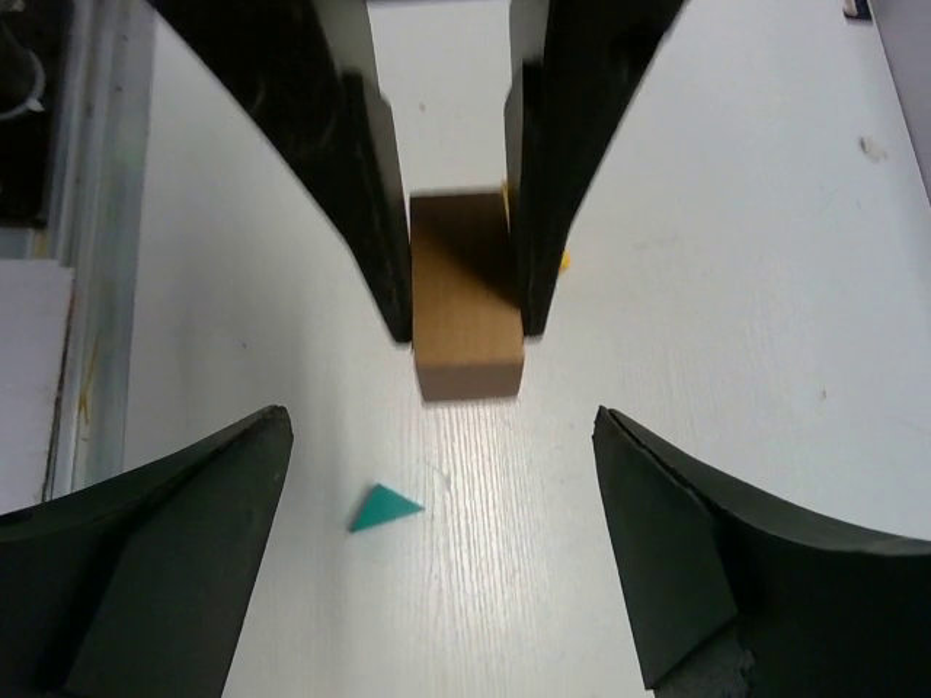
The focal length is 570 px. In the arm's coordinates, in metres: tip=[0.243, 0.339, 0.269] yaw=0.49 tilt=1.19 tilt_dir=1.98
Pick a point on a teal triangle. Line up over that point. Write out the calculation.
Teal triangle: pixel (383, 505)
Spot straight below the gripper: (382, 486)
Offset right in the image ≈ 0.001 m
Offset up in the image ≈ -0.012 m
Image right, in the arm's axes = (cos(yaw), sin(yaw)) = (cos(0.49), sin(0.49)) = (0.882, 0.471)
Image up, in the arm's axes = (-sin(yaw), cos(yaw)) = (-0.471, 0.882)
Move = offset right * image right + offset up * image up = 0.001 * (0.882, 0.471) + (-0.012) * (-0.471, 0.882) = (0.007, -0.010) m
Target = tip + move = (0.243, 0.339) + (0.007, -0.010) = (0.250, 0.329) m
Length of the move = sqrt(0.007^2 + (-0.010)^2) = 0.012 m
Lined up to begin with (within 0.02 m)? 0.012 < 0.02, so yes
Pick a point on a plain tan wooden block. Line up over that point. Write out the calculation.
Plain tan wooden block: pixel (467, 311)
Spot straight below the gripper: (382, 486)
Offset right in the image ≈ 0.001 m
Offset up in the image ≈ 0.021 m
Image right, in the arm's axes = (cos(yaw), sin(yaw)) = (cos(0.49), sin(0.49)) = (0.882, 0.471)
Image up, in the arm's axes = (-sin(yaw), cos(yaw)) = (-0.471, 0.882)
Move = offset right * image right + offset up * image up = 0.001 * (0.882, 0.471) + 0.021 * (-0.471, 0.882) = (-0.009, 0.019) m
Target = tip + move = (0.243, 0.339) + (-0.009, 0.019) = (0.234, 0.358) m
Length of the move = sqrt((-0.009)^2 + 0.019^2) = 0.021 m
Lined up to begin with (within 0.02 m)? 0.021 >= 0.02, so no
